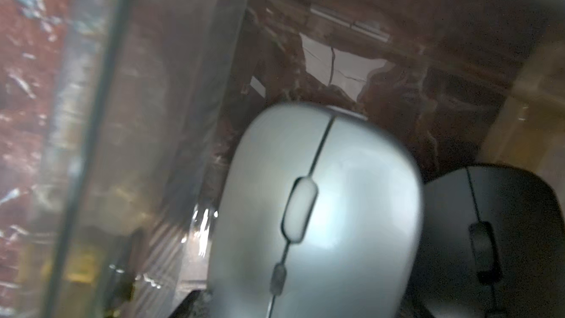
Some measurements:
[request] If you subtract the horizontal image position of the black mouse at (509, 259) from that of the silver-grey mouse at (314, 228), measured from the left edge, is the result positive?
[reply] No.
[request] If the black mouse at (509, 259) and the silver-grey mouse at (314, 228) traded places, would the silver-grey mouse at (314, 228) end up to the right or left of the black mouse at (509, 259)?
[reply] Right.
